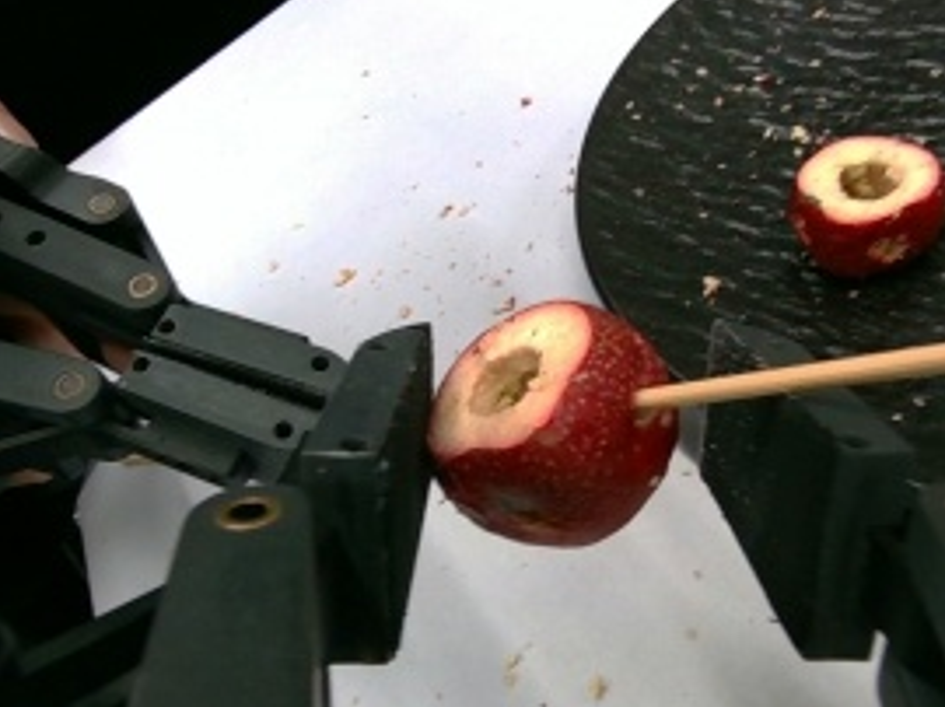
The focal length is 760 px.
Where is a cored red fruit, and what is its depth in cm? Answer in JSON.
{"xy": [544, 435], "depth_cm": 8.2}
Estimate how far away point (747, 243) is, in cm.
17.7
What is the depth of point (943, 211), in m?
0.149
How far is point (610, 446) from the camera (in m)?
0.079
